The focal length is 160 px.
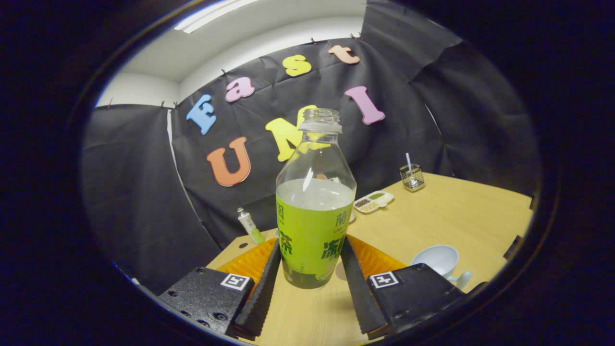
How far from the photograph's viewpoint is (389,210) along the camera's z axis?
0.499 metres

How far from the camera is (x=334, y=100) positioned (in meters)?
0.836

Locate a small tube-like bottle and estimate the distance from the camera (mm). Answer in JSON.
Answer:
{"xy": [250, 226], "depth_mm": 591}

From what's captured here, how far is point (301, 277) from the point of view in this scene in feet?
0.393

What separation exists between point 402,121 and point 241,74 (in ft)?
4.009

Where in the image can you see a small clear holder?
(412,177)

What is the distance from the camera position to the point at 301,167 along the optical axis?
0.105 metres

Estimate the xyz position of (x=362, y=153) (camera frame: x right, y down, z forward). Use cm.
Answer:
(28.8, -15.0, 83.4)

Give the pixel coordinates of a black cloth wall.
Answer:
(134, 192)

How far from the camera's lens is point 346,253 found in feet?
0.386

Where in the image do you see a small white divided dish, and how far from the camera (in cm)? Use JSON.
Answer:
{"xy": [374, 200], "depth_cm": 60.8}

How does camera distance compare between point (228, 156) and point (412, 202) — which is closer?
point (412, 202)

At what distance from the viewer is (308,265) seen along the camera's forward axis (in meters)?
0.112

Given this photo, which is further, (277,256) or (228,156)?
(228,156)

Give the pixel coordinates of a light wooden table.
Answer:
(446, 216)

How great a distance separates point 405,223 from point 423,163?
26.30 inches

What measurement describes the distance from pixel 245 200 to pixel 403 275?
91.2 centimetres

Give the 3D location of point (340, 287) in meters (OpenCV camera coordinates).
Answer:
(0.063, 0.276, 0.244)

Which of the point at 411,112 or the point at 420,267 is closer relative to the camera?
the point at 420,267

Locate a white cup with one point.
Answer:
[439,262]

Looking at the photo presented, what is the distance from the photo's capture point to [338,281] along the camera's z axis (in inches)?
10.51

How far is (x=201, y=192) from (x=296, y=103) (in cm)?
89.8

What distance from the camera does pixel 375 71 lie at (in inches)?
30.37
